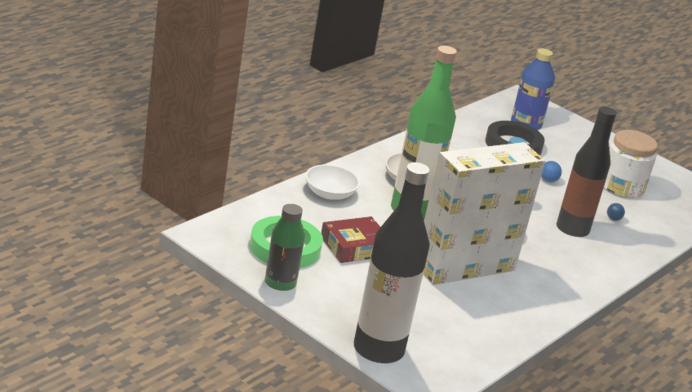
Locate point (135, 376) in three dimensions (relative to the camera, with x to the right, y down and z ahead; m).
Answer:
(-0.471, 0.401, 2.870)

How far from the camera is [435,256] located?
2.001 m

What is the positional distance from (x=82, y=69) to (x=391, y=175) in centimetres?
208.6

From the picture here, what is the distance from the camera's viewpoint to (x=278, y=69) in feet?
14.200

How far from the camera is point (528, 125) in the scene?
8.215ft

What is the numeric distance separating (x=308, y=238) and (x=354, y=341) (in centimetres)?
25.8

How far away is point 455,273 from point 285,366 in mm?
1042

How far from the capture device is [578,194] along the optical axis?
217.9 centimetres

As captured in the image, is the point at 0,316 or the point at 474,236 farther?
the point at 0,316

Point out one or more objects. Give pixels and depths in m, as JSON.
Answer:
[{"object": "ball", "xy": [552, 171], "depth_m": 2.344}]

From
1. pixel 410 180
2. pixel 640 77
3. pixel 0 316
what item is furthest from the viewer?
pixel 640 77

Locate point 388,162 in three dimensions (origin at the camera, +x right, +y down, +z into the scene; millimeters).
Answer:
(75, -60, 2289)

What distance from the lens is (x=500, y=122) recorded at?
8.191ft

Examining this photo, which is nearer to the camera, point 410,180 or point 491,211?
point 410,180

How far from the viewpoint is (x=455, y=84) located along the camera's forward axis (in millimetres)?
4448

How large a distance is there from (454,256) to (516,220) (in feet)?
0.382

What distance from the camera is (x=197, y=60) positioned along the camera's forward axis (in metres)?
3.216

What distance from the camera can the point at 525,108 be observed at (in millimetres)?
2519
